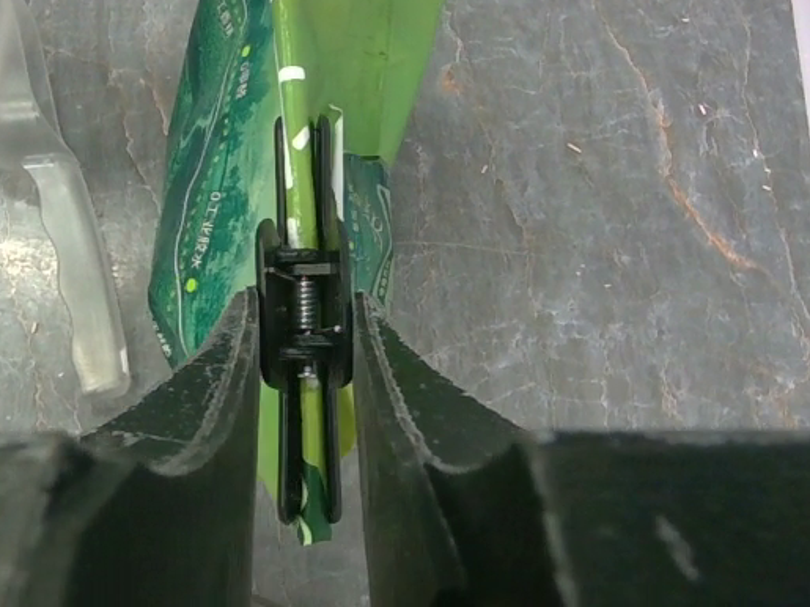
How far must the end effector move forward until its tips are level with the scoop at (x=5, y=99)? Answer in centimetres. 16.0 centimetres
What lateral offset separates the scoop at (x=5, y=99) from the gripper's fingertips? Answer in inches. 5.5 inches to the left
